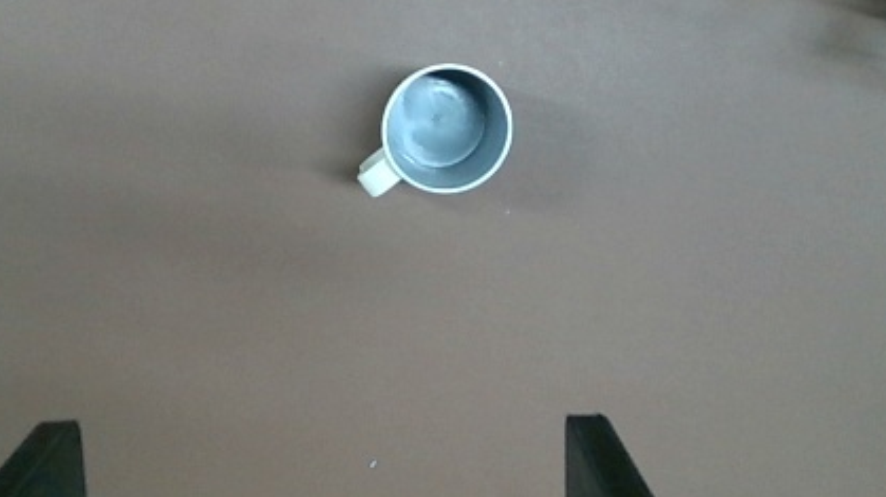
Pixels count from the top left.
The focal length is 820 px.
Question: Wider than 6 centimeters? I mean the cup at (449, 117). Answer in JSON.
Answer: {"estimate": true}

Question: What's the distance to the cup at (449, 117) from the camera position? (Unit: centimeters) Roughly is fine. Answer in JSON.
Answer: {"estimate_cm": 60}

